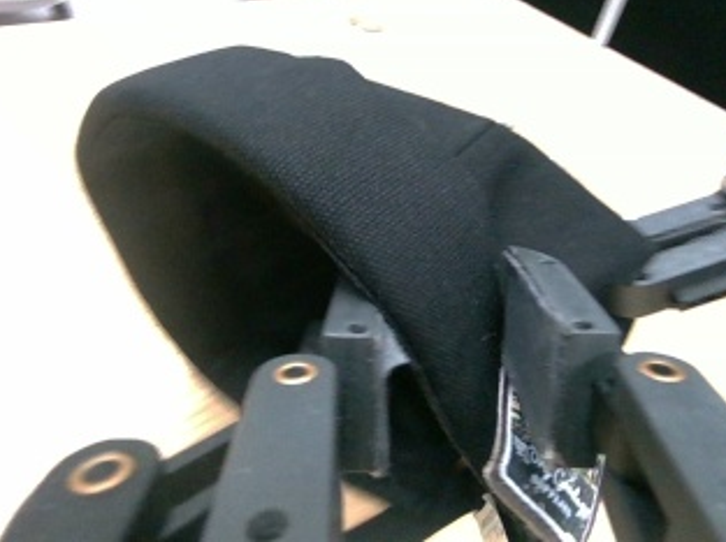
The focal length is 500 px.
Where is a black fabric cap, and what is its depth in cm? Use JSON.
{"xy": [279, 174], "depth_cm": 8.8}
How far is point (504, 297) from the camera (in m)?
0.103
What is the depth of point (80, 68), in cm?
38.4
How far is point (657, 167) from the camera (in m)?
0.418
